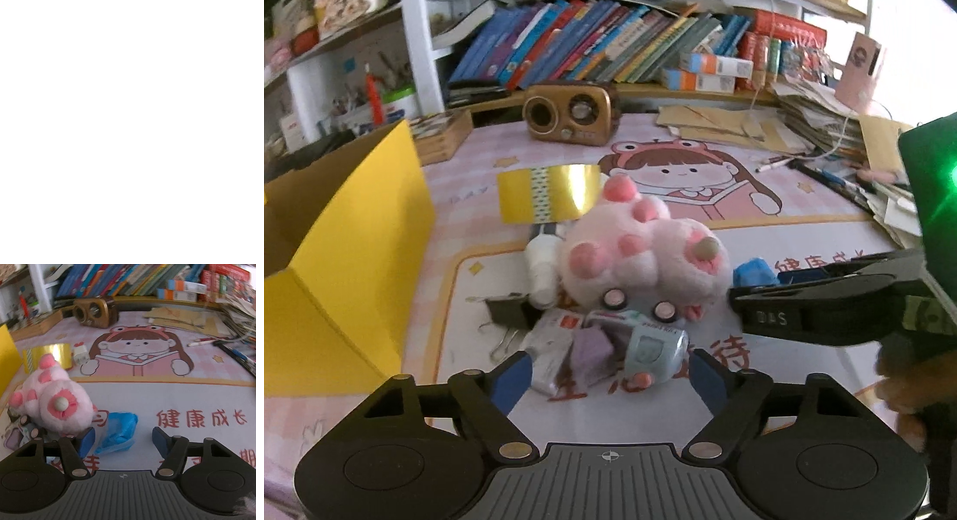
**Give me the direct distance from the spot at pixel (14, 429) to the pink cartoon desk mat at (202, 419). Answer in a sentence.**
They're about 234 mm apart.

**Q: distance between the spot at pixel (201, 447) and the spot at pixel (156, 354)? Tell me briefly.**
About 215 mm, straight-line.

**What is the distance between the camera and the pink cartoon desk mat at (202, 419)? Answer in a sentence.**
It's 170 mm away.

**Is the camera closer to the spot at pixel (201, 447) than to the spot at pixel (83, 301)?**
Yep.

